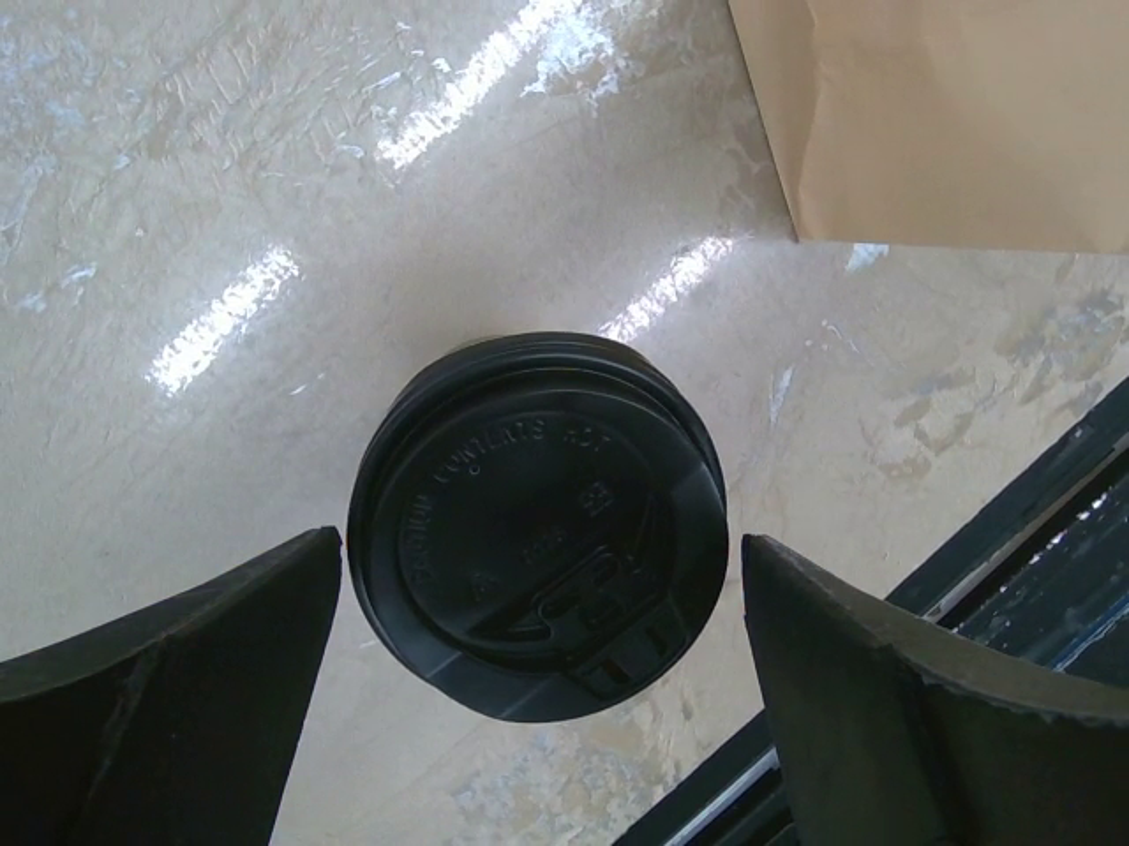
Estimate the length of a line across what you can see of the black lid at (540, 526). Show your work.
Real span ≈ 8.1 cm
Edges: (348, 542), (724, 512)
Apparent span = √((724 - 348)² + (542 - 512)²) = 377 px
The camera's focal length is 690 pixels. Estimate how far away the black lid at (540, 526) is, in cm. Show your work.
Depth = focal length · real span / apparent span = 690 · 8.1 / 377 = 14.8 cm
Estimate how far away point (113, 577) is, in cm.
24.7
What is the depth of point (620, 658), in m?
0.156
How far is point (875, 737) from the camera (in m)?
0.083
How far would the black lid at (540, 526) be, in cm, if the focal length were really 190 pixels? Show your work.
Depth = focal length · real span / apparent span = 190 · 8.1 / 377 = 4.1 cm
